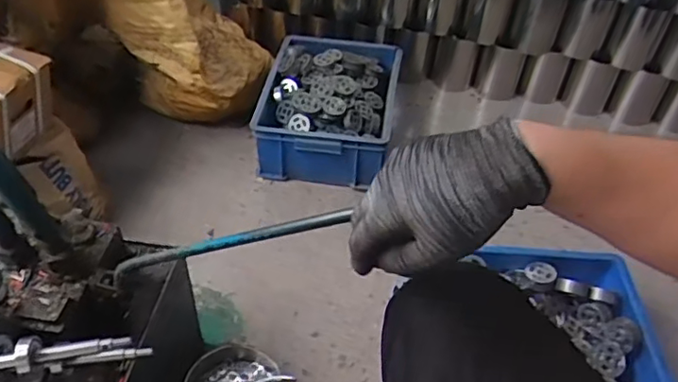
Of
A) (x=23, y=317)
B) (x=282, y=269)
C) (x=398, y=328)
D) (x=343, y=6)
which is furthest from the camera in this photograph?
(x=343, y=6)

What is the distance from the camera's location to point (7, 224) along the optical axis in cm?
65.6

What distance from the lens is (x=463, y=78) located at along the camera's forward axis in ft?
5.556

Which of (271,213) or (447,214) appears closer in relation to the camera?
(447,214)

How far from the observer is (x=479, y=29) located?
5.187 ft

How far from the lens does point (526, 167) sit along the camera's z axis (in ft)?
1.254

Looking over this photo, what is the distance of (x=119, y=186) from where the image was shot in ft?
4.084

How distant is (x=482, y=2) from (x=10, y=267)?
4.293ft

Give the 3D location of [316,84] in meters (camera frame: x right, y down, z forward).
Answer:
(-0.053, -0.252, 1.388)

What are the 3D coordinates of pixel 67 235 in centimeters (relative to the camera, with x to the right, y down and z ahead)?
(-33.4, 5.5, 71.9)

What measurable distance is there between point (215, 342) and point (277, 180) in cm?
42.4

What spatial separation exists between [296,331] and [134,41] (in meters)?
0.712

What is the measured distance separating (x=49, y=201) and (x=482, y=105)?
1195 millimetres

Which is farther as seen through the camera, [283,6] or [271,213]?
[283,6]

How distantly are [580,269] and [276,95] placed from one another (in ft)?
2.501

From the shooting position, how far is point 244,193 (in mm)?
1340

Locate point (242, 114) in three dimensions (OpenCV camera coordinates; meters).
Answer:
(-0.240, -0.188, 1.449)

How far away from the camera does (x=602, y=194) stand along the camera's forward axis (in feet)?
1.320

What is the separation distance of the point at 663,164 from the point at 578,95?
1352 mm

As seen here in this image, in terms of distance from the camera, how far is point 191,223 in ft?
4.165

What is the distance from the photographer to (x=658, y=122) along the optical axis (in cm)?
165.4

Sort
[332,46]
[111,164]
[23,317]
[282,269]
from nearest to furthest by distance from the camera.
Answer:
[23,317] < [282,269] < [111,164] < [332,46]

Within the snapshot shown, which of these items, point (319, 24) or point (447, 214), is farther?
point (319, 24)
